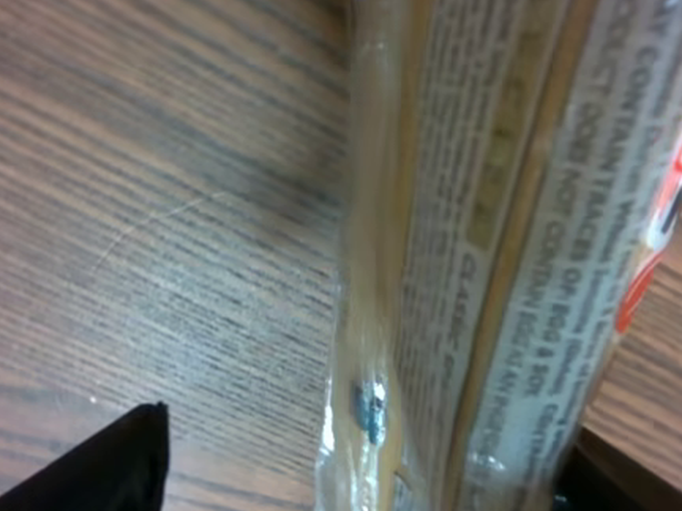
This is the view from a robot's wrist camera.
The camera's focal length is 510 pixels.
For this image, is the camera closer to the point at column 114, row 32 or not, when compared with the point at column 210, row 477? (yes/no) yes
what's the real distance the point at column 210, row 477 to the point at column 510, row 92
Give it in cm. about 14.8 cm
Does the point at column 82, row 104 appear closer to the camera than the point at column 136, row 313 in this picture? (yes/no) yes
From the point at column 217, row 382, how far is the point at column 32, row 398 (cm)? about 5.8 cm
